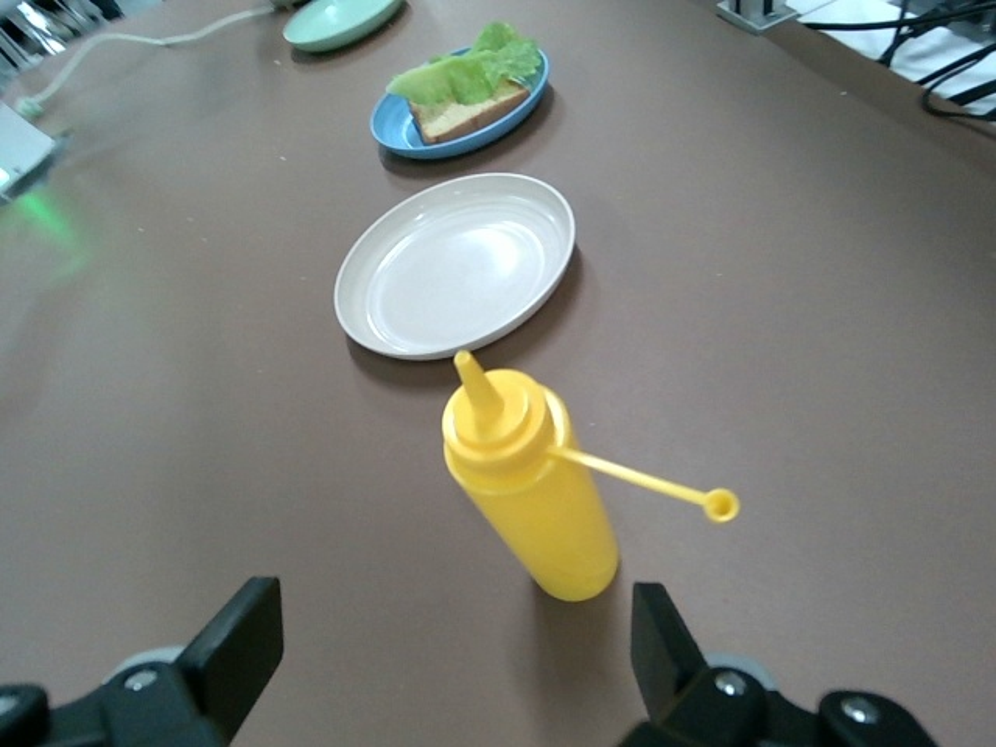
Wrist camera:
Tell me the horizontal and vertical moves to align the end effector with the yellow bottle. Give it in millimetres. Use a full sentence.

The sideways and vertical offset from the gripper's axis to the yellow bottle is 13 mm right and 40 mm up.

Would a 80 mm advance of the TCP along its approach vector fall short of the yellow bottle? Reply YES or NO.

NO.

